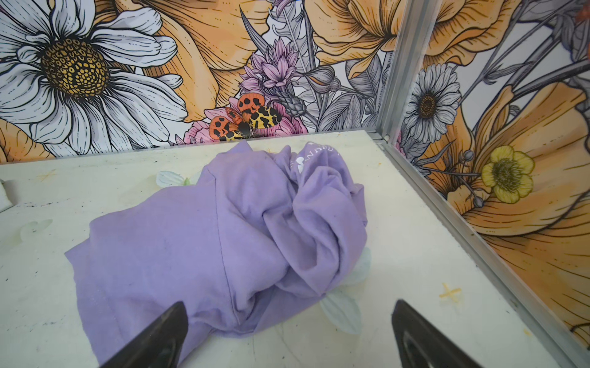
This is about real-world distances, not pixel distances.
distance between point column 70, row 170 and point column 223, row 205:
36 cm
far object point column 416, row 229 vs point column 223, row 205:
point column 416, row 229
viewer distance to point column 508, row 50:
24 cm
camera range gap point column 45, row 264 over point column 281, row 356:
7 cm
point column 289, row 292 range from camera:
19 cm
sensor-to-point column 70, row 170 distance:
36 cm
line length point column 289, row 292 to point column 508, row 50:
35 cm
